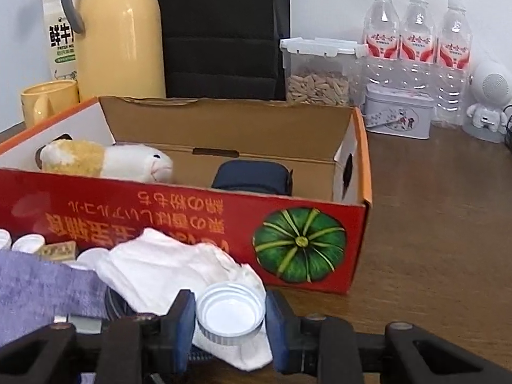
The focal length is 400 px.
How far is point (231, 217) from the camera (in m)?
0.245
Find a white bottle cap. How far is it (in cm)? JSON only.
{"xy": [230, 313], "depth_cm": 13.6}
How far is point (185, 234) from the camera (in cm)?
26.2
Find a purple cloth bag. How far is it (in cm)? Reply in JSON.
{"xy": [29, 301], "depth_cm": 19.2}
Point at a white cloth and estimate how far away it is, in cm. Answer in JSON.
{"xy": [177, 267], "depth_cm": 23.3}
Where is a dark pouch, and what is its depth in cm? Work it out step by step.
Location: (254, 177)
Edge pixels: (216, 173), (291, 179)
Span in pixels = sqrt((291 - 216)^2 + (179 - 173)^2) = 75 px
Physical span ≈ 6.9 cm
Depth = focal length * physical span / span in pixels = 400 * 6.9 / 75 = 36.8 cm
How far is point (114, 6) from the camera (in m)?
0.488
